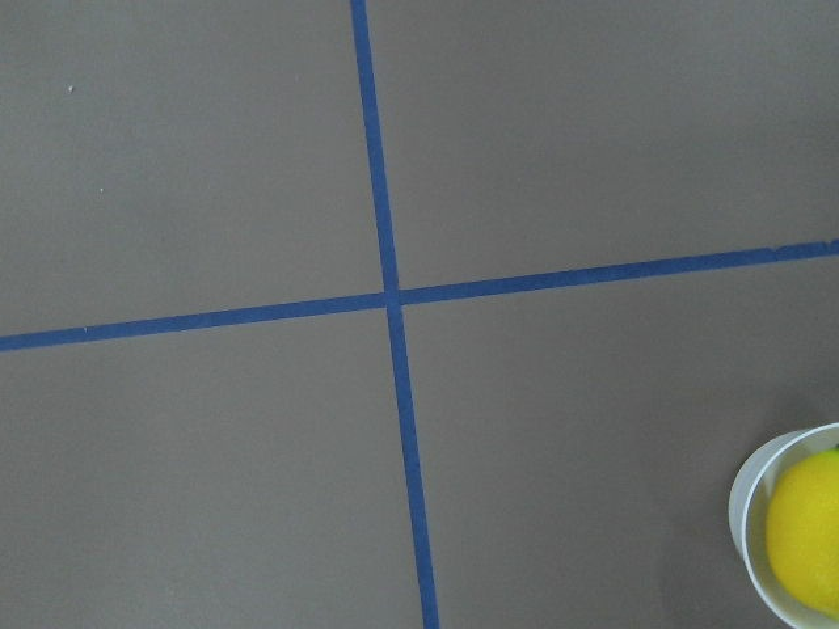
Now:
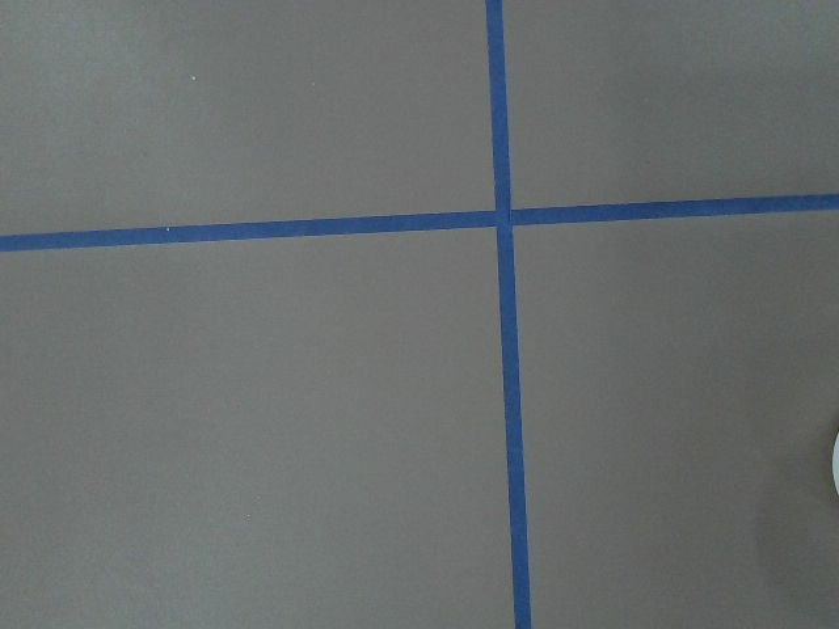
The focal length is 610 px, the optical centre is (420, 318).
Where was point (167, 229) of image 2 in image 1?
[84, 330]
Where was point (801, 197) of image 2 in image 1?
[675, 259]
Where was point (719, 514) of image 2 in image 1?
[619, 572]
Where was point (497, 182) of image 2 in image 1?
[384, 265]
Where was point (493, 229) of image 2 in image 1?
[383, 310]
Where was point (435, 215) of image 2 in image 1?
[329, 300]
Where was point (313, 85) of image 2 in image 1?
[210, 188]
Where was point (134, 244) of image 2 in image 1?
[55, 345]
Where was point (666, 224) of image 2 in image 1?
[547, 294]
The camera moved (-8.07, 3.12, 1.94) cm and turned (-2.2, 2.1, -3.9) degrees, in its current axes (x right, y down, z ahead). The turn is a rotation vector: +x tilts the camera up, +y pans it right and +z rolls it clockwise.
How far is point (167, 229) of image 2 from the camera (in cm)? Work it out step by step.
In image 1: (84, 330)
Lens distortion: small
Without the rotation = (84, 330) rotated by (2.2, -2.1, 3.9) degrees = (55, 282)
Shift in x = 55 − 167 = -112 px
Pixels from centre = 55 − 420 = -365 px
Depth = (focal length × move right − pixels from centre × move ahead) / shift = (610 × (-8.07) − (-365) × 1.94) / (-112) = (-4922.7 − (-708.1)) / (-112) = -4214.6 / (-112) = 37.6 cm
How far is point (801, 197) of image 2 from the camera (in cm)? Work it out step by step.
In image 1: (675, 259)
Lens distortion: small
Without the rotation = (675, 259) rotated by (2.2, -2.1, 3.9) degrees = (654, 253)
Shift in x = 654 − 801 = -147 px
Pixels from centre = 654 − 420 = 234 px
Depth = (focal length × move right − pixels from centre × move ahead) / shift = (610 × (-8.07) − 234 × 1.94) / (-147) = (-4922.7 − 453.96) / (-147) = -5376.66 / (-147) = 36.6 cm
